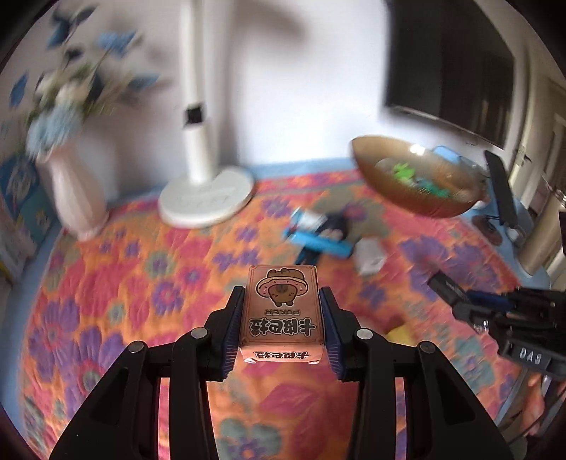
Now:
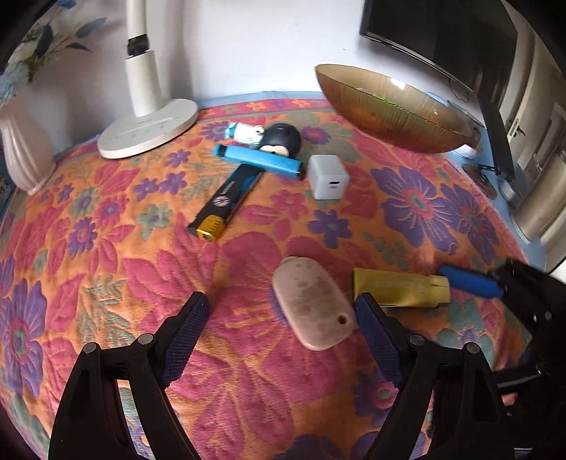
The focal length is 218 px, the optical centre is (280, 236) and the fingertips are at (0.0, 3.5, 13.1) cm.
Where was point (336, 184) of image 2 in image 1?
[377, 263]
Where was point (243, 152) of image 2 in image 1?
[307, 237]
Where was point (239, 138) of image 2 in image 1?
[304, 224]
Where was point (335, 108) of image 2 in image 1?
[365, 180]
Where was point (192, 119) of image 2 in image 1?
[250, 193]
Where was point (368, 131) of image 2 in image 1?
[394, 202]
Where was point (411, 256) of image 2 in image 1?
[429, 309]
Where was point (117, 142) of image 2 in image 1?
[181, 208]
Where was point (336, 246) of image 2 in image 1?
[377, 308]
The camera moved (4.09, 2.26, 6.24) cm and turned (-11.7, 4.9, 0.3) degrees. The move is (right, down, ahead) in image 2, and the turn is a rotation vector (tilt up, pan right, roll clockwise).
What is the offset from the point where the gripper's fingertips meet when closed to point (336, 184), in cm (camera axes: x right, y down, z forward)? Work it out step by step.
In image 1: (377, 263)
Lens distortion: too large to triangulate
Estimated depth ≈ 16.0 cm
Right of the camera ≈ 4.3 cm
Down from the camera ≈ -4.0 cm
Offset = (right, down, depth) − fingertips = (4.3, -4.0, 16.0) − (0.0, 3.5, 13.1) = (4.3, -7.5, 2.9) cm
Would closing now pinch that exact spot? no
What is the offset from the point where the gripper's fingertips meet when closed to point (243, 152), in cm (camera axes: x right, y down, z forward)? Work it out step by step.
In image 1: (307, 237)
Lens distortion: too large to triangulate
Estimated depth ≈ 17.2 cm
Right of the camera ≈ -3.1 cm
Down from the camera ≈ -7.0 cm
Offset = (right, down, depth) − fingertips = (-3.1, -7.0, 17.2) − (0.0, 3.5, 13.1) = (-3.1, -10.5, 4.1) cm
Would closing now pinch that exact spot? no
